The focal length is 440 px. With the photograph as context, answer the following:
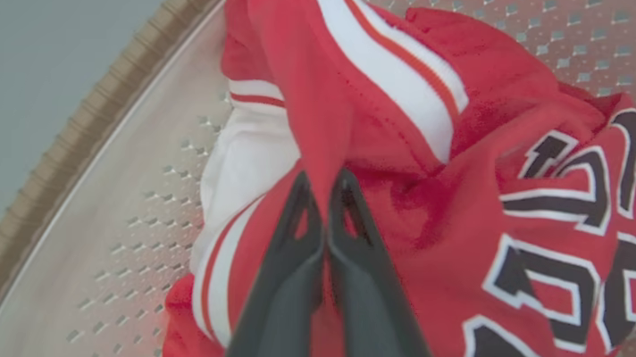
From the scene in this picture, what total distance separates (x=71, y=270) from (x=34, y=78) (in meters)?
0.211

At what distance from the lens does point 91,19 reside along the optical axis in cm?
31.4

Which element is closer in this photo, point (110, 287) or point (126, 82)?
point (126, 82)

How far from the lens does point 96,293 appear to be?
19.4 centimetres

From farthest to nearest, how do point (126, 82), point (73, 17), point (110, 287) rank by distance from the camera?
point (73, 17), point (110, 287), point (126, 82)

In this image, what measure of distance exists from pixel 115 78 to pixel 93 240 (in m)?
0.073

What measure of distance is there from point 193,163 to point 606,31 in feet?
0.630

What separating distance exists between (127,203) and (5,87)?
8.50 inches

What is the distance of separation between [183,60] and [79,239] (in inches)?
3.11

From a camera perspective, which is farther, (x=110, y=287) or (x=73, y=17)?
(x=73, y=17)

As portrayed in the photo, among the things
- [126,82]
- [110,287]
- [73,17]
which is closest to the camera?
[126,82]

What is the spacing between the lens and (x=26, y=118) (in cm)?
31.6

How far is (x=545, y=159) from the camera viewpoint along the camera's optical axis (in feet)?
0.425

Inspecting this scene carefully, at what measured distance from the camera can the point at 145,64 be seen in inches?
5.76

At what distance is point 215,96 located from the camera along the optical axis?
188 mm

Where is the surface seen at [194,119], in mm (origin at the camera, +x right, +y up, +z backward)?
(-52, 25, -186)

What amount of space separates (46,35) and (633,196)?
1.216ft

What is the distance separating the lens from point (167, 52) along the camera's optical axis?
0.495ft

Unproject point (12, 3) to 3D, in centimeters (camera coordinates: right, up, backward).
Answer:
(-22.9, 13.2, -32.4)

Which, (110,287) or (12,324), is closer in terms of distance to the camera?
(12,324)

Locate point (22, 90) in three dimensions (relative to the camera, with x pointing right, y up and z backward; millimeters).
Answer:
(-214, 64, -318)

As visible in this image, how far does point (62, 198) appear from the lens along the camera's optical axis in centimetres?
15.2

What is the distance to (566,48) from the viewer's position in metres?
0.199
